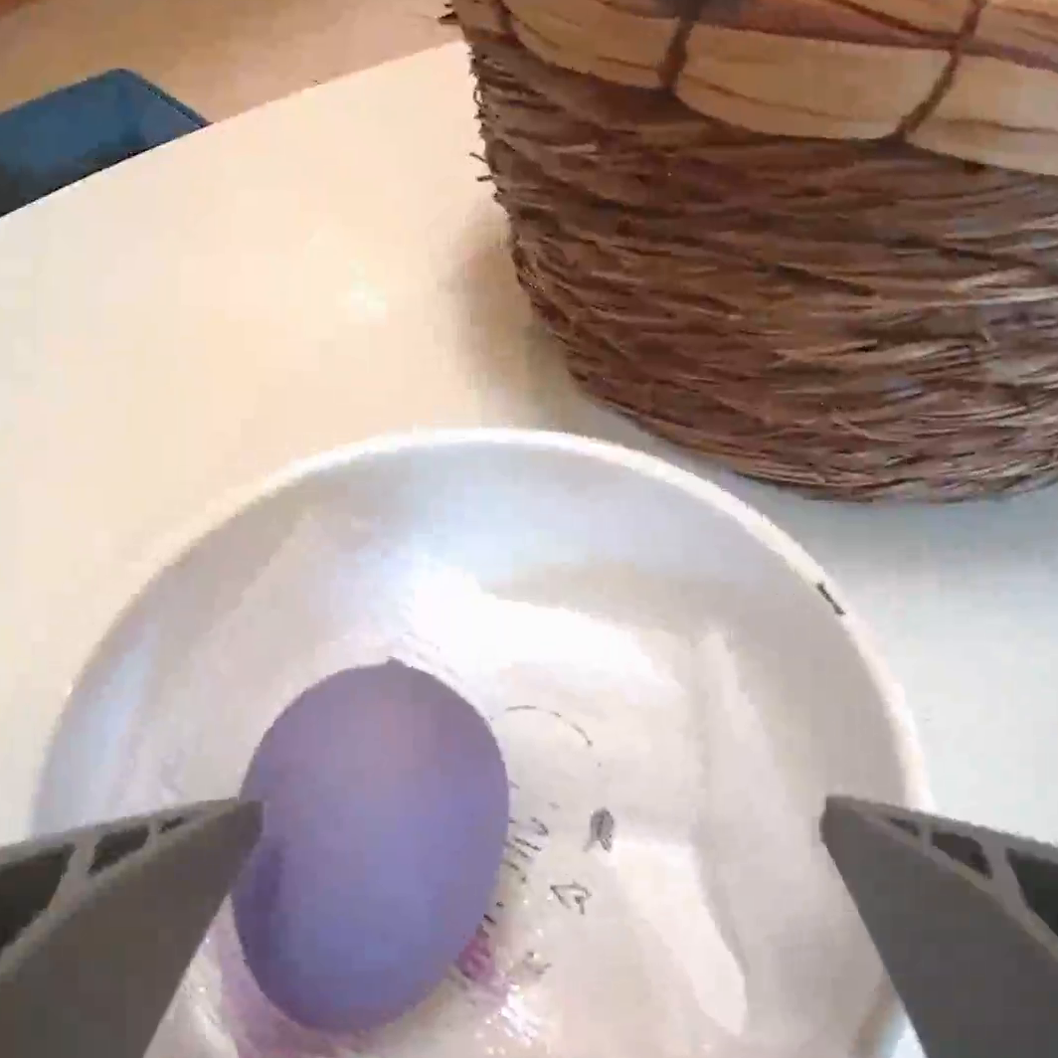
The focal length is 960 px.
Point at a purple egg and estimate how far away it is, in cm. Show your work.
Pixel: (376, 775)
Edges: (356, 1030), (386, 662)
Size in the image = sqrt((386 - 356)^2 + (1030 - 662)^2) = 369 px
True size ≈ 5.3 cm
Distance from the camera = focal length * true size / size in the image = 960 * 5.3 / 369 = 13.8 cm
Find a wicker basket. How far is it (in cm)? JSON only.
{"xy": [871, 227], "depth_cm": 17.1}
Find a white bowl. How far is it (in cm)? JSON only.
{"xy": [676, 1014], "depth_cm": 15.5}
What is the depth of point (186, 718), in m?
0.169
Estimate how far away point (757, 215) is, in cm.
17.8
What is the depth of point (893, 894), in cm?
9.7
